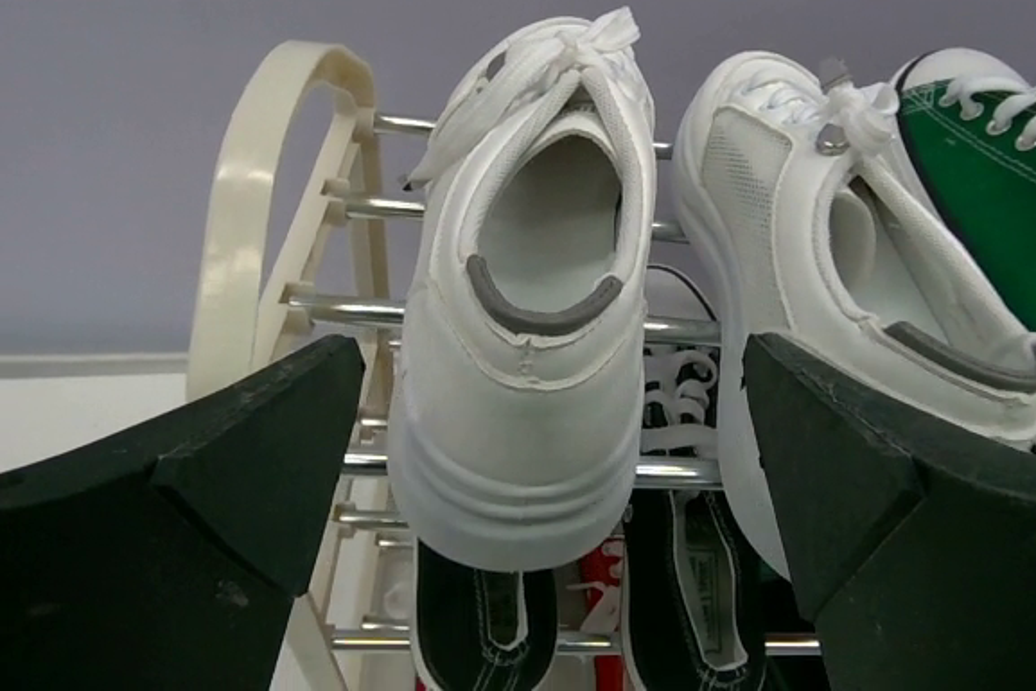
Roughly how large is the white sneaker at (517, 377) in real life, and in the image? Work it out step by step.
Physical size ≈ 15.5 cm
Endpoints: (506, 569), (540, 24)
Size in pixels = √((540 - 506)² + (569 - 24)²) = 546 px
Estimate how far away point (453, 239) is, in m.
0.172
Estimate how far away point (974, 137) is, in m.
0.295
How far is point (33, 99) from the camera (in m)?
0.447
